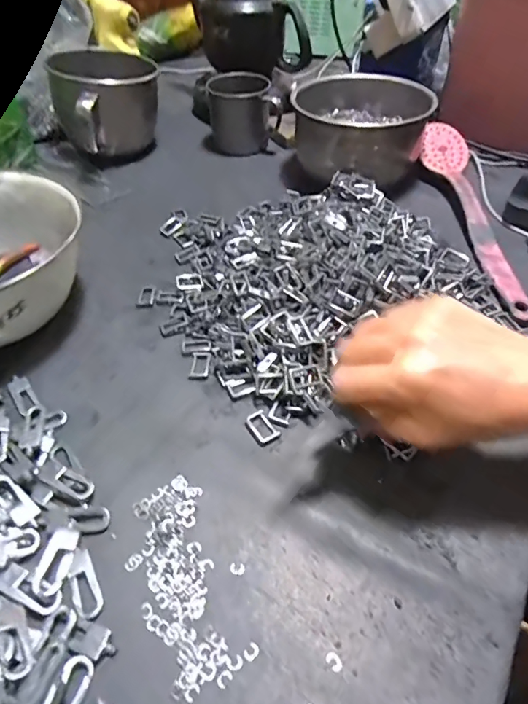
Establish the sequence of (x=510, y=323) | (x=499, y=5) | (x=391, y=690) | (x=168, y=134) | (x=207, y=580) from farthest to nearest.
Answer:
(x=168, y=134) → (x=499, y=5) → (x=510, y=323) → (x=207, y=580) → (x=391, y=690)

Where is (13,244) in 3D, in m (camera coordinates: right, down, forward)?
(-0.257, -0.110, 0.465)

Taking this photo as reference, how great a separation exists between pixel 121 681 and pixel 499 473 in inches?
10.13

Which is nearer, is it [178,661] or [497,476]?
[178,661]

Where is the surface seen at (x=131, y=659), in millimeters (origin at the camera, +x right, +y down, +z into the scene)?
(-71, 164, 242)

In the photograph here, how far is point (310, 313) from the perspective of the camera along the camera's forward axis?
1.228 ft

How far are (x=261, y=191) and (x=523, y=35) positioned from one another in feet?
1.288

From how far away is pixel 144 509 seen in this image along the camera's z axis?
296 millimetres

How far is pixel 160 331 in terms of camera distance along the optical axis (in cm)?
40.9

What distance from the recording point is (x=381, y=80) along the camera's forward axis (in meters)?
0.582

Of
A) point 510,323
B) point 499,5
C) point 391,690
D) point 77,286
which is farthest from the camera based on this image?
point 499,5

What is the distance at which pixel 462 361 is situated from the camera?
0.239 m

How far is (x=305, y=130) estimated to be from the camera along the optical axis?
0.554m

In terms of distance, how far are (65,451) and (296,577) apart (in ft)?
0.607

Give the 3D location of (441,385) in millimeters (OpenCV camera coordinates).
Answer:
(92, 17, 235)

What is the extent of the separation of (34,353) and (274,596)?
0.279 metres

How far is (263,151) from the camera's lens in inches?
25.53

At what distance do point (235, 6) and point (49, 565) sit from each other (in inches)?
27.12

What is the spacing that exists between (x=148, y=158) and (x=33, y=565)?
546mm

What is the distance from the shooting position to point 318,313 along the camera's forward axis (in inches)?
14.71

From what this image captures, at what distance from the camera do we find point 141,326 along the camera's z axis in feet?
1.359

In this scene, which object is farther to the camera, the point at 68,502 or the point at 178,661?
the point at 68,502
